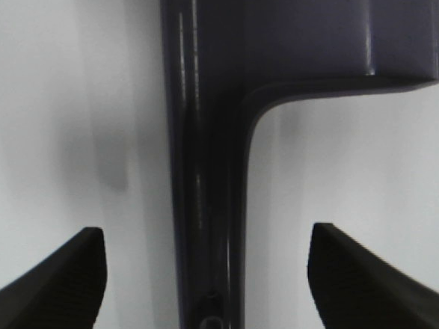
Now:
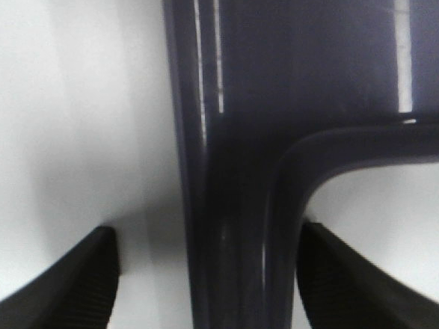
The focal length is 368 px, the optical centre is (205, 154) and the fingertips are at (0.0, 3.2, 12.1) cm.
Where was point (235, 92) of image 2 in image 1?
[206, 55]
